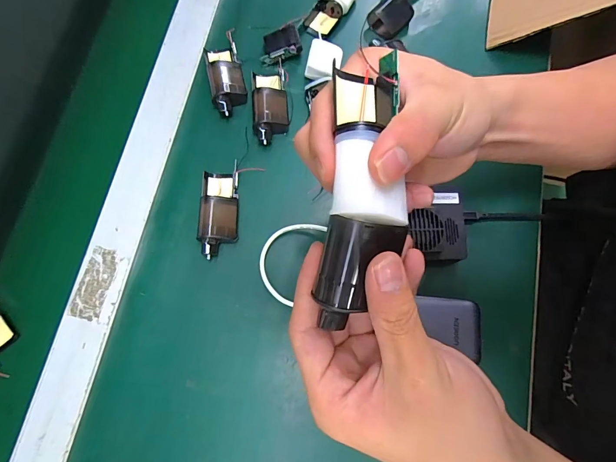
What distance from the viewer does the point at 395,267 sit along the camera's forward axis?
14.4 centimetres

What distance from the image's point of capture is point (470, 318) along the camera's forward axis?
0.28 metres

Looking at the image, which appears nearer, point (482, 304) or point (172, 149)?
point (482, 304)

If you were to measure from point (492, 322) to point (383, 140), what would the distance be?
26.5 centimetres

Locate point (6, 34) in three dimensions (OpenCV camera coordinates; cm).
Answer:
(-47.3, -30.8, 54.6)

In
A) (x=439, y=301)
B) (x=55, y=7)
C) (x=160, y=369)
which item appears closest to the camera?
(x=439, y=301)

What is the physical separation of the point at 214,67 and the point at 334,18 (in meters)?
0.15

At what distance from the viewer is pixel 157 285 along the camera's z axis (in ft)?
1.12

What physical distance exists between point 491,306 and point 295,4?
42.7 centimetres

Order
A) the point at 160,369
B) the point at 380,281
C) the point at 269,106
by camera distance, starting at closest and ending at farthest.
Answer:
1. the point at 380,281
2. the point at 160,369
3. the point at 269,106

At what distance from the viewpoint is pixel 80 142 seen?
669mm

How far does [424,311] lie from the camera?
0.955 ft

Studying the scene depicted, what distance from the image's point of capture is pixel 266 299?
0.34 m

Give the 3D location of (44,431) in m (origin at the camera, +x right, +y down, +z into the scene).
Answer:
(-0.237, 0.180, 0.312)

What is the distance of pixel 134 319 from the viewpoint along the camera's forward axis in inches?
13.16

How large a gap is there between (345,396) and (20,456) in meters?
0.34

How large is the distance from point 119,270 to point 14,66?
0.49m

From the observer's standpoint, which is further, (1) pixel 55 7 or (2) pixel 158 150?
(1) pixel 55 7

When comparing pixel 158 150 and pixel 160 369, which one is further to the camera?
pixel 158 150

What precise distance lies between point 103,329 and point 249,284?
0.14m

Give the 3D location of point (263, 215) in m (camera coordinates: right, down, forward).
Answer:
(-0.047, -0.017, 0.363)

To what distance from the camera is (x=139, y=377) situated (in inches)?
12.68

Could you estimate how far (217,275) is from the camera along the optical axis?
34.6cm
